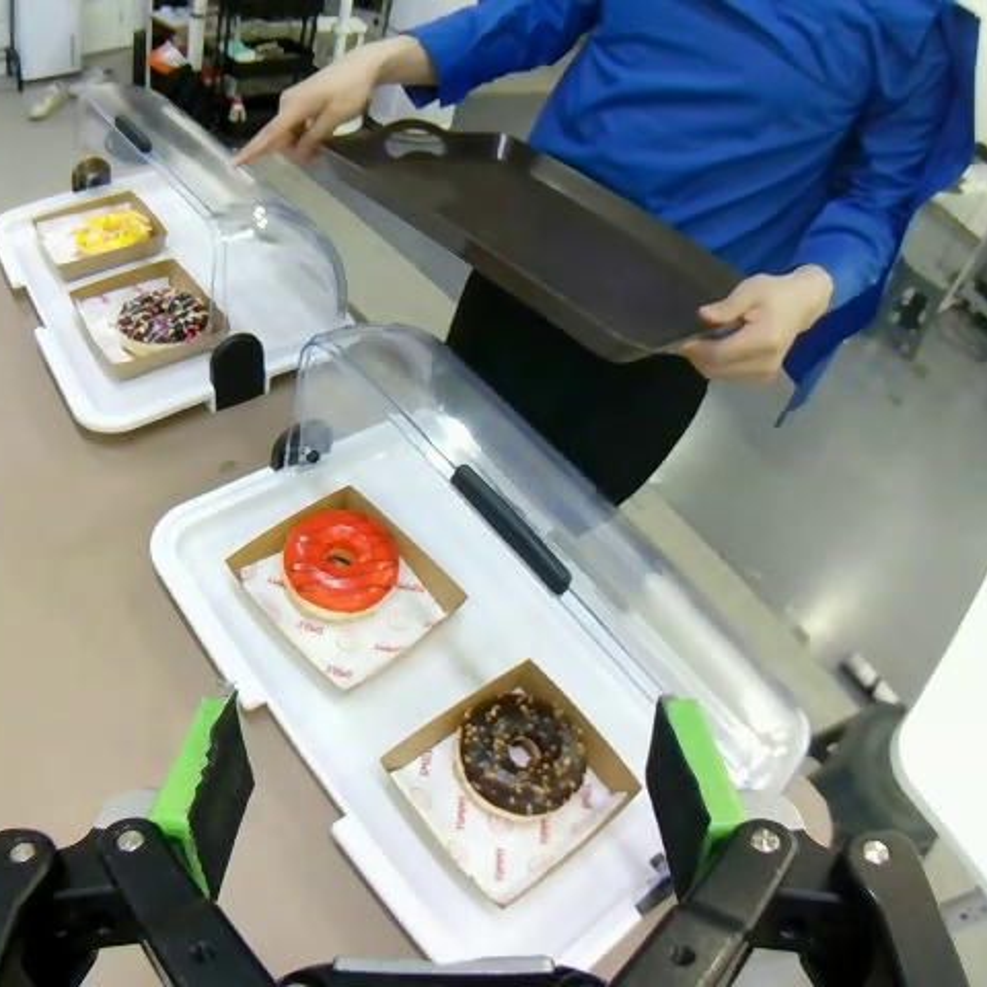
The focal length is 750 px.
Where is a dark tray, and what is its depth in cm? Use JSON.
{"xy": [570, 247], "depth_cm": 62.1}
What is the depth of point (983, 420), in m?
2.85
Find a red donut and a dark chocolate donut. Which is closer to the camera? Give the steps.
Red donut: pixel (342, 560), depth ≈ 56.9 cm
Dark chocolate donut: pixel (510, 728), depth ≈ 50.6 cm
Comparison: 50.6 < 56.9
Closer: dark chocolate donut
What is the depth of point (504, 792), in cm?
47.4
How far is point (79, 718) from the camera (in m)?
0.48
